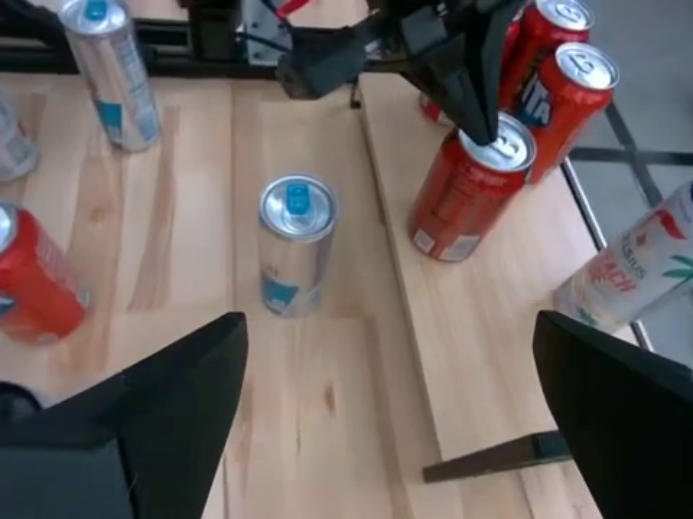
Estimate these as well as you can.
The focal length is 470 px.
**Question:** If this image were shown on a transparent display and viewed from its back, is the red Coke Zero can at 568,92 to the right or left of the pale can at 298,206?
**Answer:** Left

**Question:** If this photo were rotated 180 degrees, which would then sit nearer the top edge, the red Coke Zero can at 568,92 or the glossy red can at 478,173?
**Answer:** The glossy red can

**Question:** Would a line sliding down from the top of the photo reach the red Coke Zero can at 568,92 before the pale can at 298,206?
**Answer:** Yes

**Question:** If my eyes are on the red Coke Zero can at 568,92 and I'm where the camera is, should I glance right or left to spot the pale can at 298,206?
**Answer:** Left

